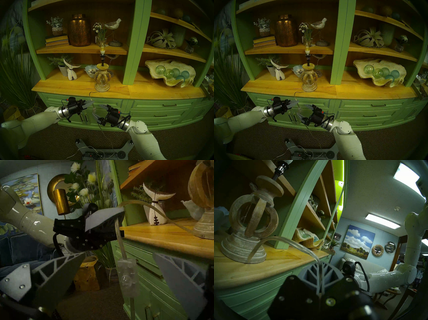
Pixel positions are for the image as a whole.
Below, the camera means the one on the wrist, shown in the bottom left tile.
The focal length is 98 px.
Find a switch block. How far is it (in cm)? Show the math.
Position in the image: (129, 277)
Edges: (118, 279), (138, 276)
Apparent span = √((138 - 118)² + (279 - 276)²) = 20 px
True span ≈ 2.6 cm
Depth = focal length · true span / apparent span = 98 · 2.6 / 20 = 12.7 cm
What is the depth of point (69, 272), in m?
0.08
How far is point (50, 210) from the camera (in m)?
1.96
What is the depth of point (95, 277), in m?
1.18
